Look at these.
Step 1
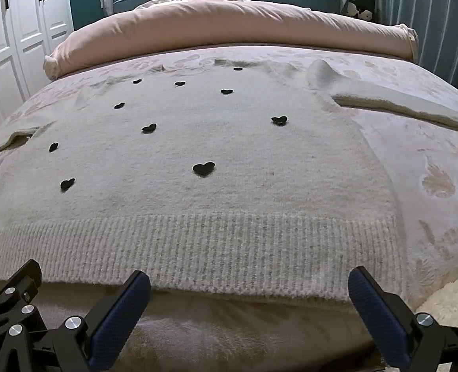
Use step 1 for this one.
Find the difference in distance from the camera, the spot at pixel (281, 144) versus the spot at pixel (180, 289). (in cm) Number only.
11
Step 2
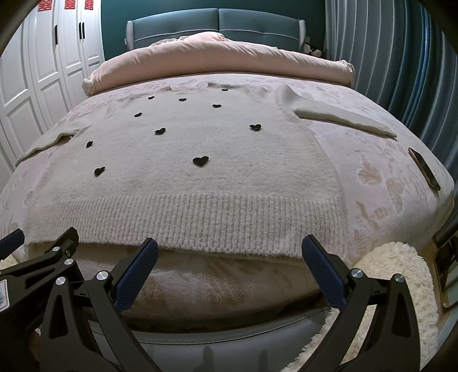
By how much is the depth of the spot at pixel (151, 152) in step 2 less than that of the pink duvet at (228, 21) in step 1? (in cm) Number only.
50
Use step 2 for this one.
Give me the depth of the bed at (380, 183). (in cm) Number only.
21
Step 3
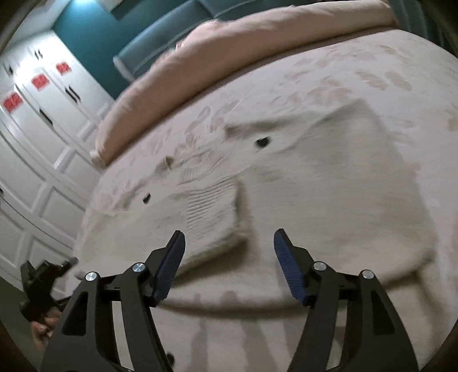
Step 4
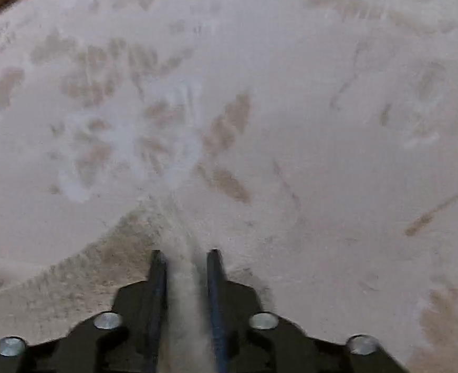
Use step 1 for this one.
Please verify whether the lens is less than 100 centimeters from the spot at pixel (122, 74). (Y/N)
Y
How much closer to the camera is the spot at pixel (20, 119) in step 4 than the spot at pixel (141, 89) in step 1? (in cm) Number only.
18
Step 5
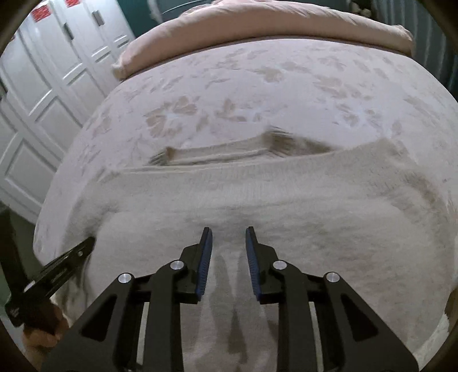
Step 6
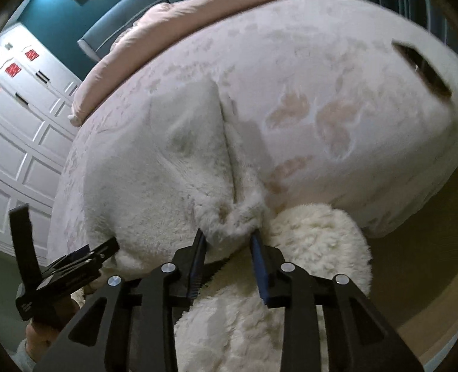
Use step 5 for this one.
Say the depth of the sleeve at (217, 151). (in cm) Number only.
22
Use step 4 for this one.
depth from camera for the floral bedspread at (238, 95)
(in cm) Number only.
21
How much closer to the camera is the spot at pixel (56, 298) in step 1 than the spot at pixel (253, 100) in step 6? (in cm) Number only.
10
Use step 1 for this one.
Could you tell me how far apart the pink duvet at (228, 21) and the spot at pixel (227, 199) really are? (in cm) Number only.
82
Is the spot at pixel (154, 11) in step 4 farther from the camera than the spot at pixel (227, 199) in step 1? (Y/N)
Y
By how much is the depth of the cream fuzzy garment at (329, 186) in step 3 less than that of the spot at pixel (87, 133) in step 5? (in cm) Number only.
27
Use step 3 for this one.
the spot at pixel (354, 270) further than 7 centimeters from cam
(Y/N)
Y
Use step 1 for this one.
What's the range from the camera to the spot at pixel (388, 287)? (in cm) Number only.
13
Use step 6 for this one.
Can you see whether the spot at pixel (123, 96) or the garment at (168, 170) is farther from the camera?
spot at pixel (123, 96)
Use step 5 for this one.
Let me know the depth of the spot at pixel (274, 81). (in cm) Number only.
29
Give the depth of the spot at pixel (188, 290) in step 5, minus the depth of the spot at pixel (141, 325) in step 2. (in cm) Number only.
-5
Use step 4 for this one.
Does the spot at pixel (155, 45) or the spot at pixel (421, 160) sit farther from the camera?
spot at pixel (155, 45)
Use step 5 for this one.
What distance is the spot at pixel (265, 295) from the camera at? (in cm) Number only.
6
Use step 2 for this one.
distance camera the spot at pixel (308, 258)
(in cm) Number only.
9
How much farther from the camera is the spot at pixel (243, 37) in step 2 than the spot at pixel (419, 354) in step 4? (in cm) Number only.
115
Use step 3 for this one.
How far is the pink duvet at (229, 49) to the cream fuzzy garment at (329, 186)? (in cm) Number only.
54
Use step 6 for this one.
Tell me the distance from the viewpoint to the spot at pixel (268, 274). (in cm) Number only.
7
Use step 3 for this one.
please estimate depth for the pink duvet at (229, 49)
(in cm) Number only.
44
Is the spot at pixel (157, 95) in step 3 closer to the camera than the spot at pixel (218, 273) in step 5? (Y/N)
N
